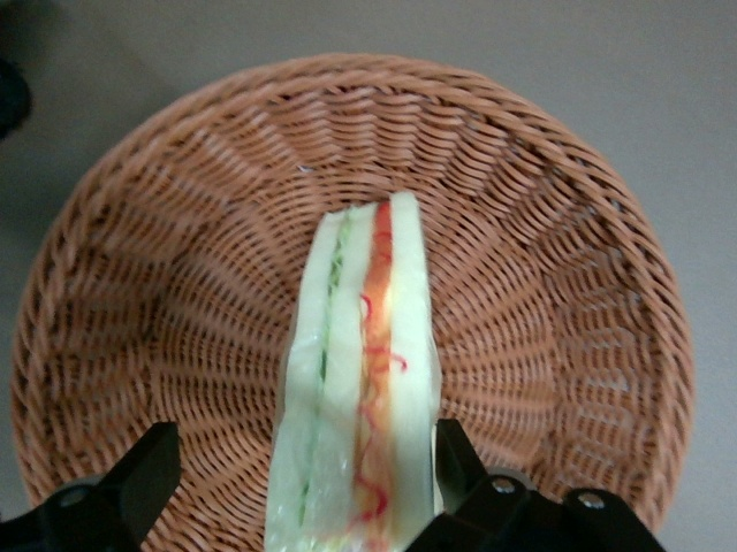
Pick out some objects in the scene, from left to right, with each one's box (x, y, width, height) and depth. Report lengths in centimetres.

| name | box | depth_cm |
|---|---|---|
| brown wicker basket | [13, 55, 680, 495] | 22.9 |
| wrapped sandwich | [265, 192, 175, 360] | 16.8 |

